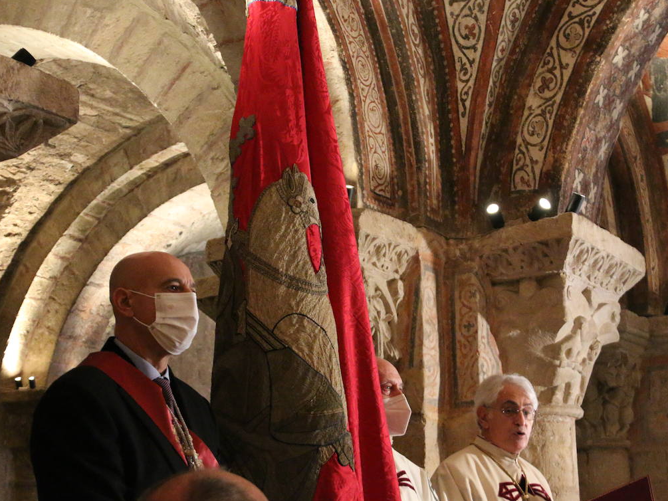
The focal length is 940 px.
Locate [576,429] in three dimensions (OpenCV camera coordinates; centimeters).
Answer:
(184, 136, 709)

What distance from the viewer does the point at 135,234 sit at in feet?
26.8

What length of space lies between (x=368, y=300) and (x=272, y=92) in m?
2.00

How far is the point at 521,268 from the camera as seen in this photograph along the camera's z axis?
4.75m

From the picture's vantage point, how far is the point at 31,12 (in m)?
5.33

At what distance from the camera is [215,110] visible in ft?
15.4

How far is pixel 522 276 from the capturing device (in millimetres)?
4777

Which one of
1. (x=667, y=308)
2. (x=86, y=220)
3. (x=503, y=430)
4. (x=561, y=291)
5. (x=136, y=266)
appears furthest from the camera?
(x=86, y=220)

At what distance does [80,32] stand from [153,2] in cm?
74

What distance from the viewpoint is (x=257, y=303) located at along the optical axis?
2294 millimetres

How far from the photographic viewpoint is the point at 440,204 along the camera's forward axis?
16.2 ft

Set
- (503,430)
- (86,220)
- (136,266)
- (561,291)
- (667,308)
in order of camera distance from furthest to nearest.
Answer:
(86,220)
(667,308)
(561,291)
(503,430)
(136,266)

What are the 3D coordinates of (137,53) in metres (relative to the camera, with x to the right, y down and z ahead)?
(-1.06, -1.06, 5.07)

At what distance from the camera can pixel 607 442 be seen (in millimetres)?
6807

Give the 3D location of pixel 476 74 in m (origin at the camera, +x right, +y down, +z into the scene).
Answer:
(0.75, -0.92, 4.91)

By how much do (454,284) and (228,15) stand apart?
177 cm

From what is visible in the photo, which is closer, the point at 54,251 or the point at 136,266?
the point at 136,266

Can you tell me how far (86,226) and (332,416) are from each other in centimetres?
638

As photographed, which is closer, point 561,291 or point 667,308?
point 561,291

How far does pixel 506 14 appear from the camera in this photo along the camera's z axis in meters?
4.83

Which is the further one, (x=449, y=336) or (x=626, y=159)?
(x=626, y=159)

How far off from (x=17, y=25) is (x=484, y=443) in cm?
355

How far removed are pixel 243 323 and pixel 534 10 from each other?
10.4ft
